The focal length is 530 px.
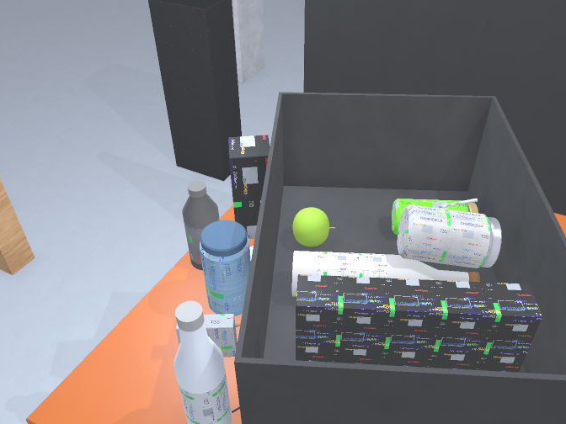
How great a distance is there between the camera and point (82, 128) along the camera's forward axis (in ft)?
9.10

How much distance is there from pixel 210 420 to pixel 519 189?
0.57 m

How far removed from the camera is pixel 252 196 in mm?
949

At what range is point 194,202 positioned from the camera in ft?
2.86

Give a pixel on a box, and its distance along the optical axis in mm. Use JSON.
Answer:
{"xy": [414, 322], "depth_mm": 624}

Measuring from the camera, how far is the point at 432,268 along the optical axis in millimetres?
864

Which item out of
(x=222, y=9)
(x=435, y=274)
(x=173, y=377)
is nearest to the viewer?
(x=173, y=377)

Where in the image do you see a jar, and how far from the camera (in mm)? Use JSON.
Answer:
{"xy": [225, 265], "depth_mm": 787}

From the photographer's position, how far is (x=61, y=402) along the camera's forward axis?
0.76 meters

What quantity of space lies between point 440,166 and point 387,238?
0.661ft

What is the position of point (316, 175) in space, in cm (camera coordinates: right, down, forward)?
(7.0, -7.7, 111.6)

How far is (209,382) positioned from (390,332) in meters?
0.22

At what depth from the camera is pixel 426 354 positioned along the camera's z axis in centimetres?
65.8

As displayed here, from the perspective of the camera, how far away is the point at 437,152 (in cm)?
106.0

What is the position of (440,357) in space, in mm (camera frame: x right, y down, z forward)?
(195, 181, 660)

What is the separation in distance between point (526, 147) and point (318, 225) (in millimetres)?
483

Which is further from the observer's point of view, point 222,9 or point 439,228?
point 222,9

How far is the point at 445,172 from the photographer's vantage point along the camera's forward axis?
42.82 inches
